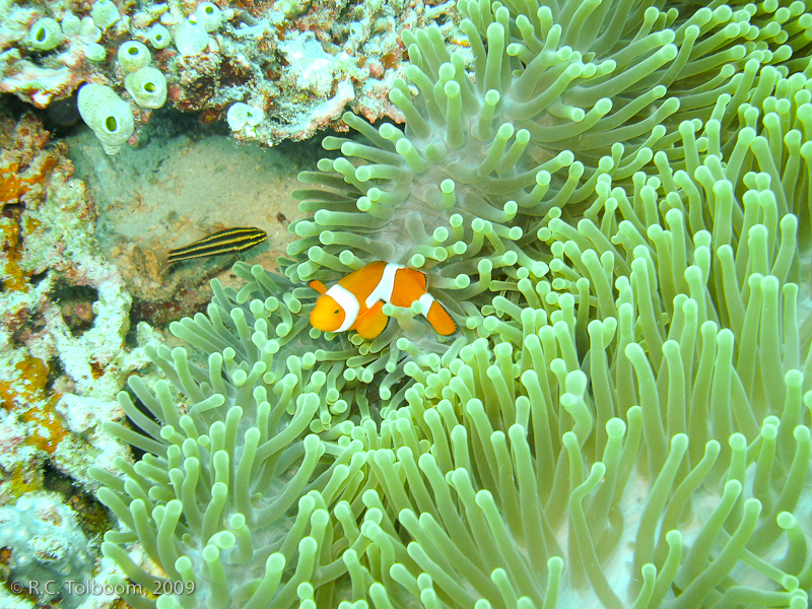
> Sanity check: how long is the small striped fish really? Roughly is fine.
3 inches.
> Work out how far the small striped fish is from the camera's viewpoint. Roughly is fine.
17 inches.
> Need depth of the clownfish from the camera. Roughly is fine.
13 inches.
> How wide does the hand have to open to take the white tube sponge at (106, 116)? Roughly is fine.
1 inch.
